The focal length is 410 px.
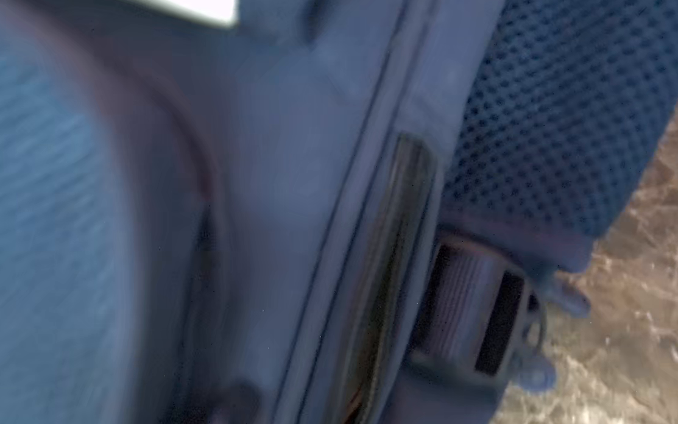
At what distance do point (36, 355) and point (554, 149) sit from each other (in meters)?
0.109

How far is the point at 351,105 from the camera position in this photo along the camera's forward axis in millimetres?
68

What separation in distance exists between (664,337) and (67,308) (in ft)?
0.584

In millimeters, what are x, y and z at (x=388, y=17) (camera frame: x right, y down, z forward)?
(8, -28, 70)

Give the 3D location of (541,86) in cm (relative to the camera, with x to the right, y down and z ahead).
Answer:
(4.8, -2.7, 10.1)

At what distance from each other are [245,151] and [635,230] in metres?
0.144

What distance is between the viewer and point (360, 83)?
69mm

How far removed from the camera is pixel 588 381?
0.460 feet

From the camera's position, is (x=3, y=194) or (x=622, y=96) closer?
(x=3, y=194)

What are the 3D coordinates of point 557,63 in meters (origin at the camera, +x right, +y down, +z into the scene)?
(0.051, -0.031, 0.100)

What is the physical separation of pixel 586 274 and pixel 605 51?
7.8 centimetres

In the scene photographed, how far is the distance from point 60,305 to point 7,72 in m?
0.028

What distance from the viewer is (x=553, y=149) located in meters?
0.100

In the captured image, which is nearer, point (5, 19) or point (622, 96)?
point (5, 19)

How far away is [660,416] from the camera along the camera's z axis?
0.452 feet

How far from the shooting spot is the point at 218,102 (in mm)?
66

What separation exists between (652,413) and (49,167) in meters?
0.186

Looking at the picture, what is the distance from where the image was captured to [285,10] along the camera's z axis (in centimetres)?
6.8

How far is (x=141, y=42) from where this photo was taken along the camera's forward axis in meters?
0.065

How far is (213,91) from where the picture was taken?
0.066m
